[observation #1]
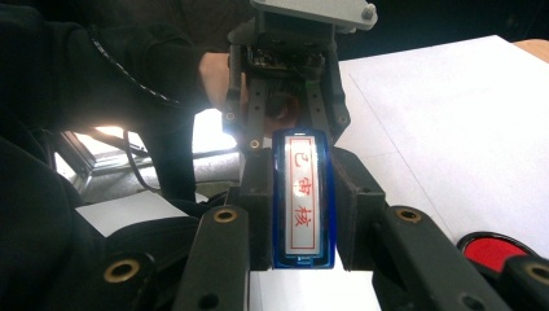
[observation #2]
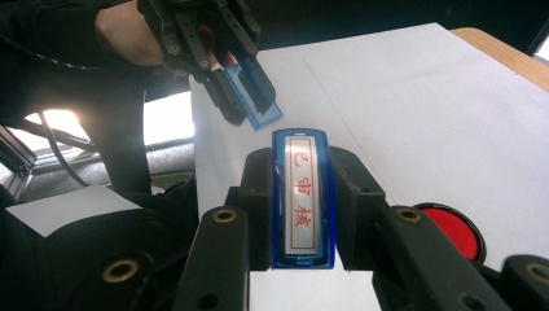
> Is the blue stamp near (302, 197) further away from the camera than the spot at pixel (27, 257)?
No
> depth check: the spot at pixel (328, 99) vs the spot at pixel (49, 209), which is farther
spot at pixel (328, 99)
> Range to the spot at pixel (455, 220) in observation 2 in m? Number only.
0.258
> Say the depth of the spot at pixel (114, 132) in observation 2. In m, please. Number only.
0.406
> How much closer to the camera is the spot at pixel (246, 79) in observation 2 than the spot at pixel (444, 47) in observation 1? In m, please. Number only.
0.295
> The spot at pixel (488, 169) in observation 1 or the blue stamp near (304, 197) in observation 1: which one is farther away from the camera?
spot at pixel (488, 169) in observation 1
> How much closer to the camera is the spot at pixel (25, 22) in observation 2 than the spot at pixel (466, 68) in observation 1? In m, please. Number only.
0.191
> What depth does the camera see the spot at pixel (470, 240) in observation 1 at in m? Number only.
0.246
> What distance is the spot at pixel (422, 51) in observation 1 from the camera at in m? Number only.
0.513
